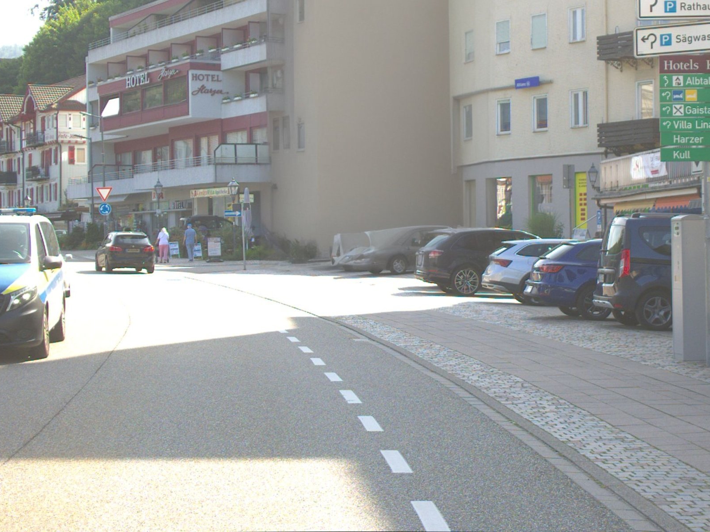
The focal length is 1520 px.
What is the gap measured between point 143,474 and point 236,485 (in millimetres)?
695

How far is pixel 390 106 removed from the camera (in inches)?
3116

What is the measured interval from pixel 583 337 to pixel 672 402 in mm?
8775

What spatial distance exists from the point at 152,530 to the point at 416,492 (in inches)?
70.9

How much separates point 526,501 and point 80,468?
118 inches

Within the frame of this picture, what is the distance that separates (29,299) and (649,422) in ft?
29.9

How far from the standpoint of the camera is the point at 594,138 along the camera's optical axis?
218 ft

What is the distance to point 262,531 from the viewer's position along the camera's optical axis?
7937 millimetres

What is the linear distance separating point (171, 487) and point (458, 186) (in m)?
65.5

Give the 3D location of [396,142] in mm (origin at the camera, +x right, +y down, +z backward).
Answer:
(2140, -6350, -78651)

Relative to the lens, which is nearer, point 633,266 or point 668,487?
point 668,487

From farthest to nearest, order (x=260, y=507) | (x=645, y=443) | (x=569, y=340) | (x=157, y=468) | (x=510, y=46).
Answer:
(x=510, y=46)
(x=569, y=340)
(x=645, y=443)
(x=157, y=468)
(x=260, y=507)

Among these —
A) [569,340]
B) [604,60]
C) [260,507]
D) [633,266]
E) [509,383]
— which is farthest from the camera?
[604,60]

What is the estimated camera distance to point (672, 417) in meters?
12.8

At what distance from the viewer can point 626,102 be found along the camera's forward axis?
64803mm

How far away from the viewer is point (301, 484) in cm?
944

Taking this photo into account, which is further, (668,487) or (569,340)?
(569,340)

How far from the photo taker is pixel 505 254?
1322 inches

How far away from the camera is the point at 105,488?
9239 mm

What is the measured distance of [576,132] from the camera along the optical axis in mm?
67411

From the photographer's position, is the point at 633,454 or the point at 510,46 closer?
the point at 633,454

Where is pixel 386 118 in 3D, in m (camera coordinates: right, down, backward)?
(1.64, -7.65, -79.39)

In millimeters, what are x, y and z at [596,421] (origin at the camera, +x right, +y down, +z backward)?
(2036, 1304, -12823)
